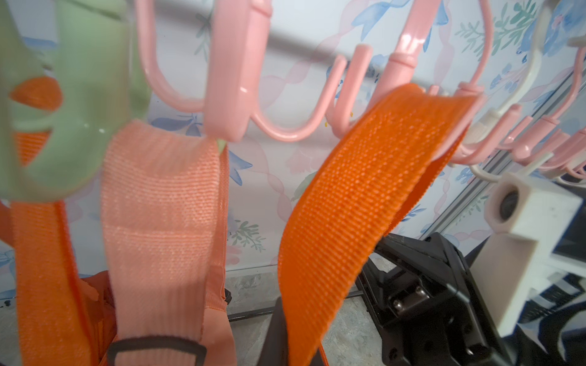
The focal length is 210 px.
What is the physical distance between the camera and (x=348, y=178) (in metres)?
0.064

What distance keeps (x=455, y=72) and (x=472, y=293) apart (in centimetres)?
41.8

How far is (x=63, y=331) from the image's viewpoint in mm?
87

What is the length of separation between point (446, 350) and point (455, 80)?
0.462 metres

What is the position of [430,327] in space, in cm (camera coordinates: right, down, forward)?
(9.6, 9.5, 14.5)

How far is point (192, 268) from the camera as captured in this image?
0.271 ft

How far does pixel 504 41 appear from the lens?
39.7 centimetres

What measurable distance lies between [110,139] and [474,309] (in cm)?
21.8

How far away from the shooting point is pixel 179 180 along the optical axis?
2.77 inches

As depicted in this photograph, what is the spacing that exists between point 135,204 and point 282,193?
379 mm

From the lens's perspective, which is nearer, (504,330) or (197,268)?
(197,268)

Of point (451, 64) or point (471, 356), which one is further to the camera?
point (451, 64)

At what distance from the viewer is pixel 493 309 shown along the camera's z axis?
0.141 m

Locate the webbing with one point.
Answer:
(351, 207)

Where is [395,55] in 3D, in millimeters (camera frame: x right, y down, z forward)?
(39, -45, 81)

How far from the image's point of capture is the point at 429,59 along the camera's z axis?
14.67 inches

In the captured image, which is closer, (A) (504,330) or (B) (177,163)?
(B) (177,163)

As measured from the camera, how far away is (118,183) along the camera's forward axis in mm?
68
